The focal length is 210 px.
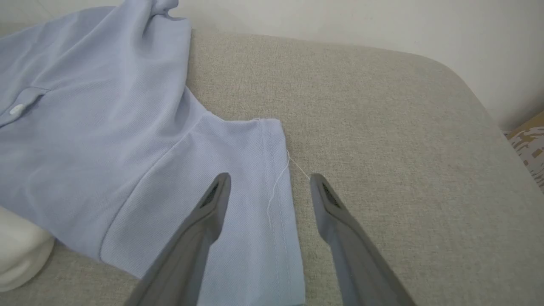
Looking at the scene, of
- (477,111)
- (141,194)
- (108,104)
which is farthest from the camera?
(477,111)

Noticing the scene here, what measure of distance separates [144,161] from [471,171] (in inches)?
11.85

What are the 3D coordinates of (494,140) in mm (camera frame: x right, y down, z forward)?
(272, -14, 241)

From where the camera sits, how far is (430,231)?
16.2 cm

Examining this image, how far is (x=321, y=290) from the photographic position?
0.13 meters

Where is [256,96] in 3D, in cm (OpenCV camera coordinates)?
(-1.5, -5.9, 22.3)

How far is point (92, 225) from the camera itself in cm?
13.2

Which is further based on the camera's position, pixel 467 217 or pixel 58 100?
pixel 58 100

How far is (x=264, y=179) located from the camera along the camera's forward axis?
0.16 meters

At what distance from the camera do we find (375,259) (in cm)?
6.3

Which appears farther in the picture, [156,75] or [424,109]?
[424,109]

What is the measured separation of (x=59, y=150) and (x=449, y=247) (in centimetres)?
31.8

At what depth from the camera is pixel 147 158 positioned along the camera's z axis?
16.1cm

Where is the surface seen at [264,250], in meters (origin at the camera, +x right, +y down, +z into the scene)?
(-0.003, 0.064, 0.137)

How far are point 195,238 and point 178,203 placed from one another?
0.09 metres

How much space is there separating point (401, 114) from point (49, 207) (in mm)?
323

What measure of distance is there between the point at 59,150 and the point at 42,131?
0.106 ft

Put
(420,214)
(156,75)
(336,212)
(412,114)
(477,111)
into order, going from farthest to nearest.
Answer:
(477,111) > (412,114) > (156,75) > (420,214) > (336,212)

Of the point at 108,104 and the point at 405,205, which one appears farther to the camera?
the point at 108,104

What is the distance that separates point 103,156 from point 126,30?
192 millimetres

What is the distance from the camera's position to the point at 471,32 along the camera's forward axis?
1.364 feet

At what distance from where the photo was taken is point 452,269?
150 millimetres

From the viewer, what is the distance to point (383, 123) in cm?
22.2
